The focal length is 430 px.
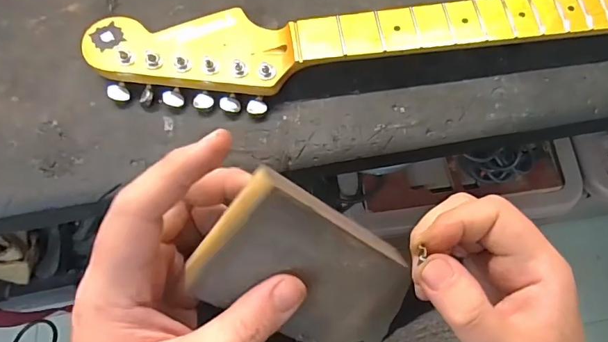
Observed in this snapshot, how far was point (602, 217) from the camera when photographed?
101.4cm

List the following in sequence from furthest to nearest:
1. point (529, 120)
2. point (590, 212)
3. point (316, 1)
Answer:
point (590, 212), point (316, 1), point (529, 120)

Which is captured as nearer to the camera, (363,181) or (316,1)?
(316,1)

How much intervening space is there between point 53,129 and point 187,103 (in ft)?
0.375

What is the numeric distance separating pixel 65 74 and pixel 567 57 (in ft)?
1.510

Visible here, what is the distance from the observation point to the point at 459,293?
0.196 meters

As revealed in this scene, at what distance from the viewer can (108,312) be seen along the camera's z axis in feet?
0.648

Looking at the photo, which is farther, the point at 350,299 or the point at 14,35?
the point at 14,35

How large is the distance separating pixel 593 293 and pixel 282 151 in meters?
1.089

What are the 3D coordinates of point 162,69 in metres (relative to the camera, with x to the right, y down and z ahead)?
(-0.117, -0.086, 0.391)

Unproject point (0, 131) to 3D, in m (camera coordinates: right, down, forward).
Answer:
(-0.254, -0.033, 0.405)

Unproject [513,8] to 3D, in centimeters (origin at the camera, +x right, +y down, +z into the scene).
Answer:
(19.2, -14.7, 37.0)

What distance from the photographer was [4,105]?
416 mm

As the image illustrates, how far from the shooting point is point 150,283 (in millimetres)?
207

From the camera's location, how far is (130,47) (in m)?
0.394

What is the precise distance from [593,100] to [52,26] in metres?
0.514

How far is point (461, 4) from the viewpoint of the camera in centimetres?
37.7

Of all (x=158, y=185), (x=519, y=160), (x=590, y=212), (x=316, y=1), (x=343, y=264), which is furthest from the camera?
(x=590, y=212)

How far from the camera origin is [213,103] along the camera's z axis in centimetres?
39.0

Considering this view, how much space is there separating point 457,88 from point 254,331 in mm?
288

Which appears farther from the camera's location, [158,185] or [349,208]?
[349,208]

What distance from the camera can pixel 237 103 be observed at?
390mm

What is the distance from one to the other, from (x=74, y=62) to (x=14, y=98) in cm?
5.7
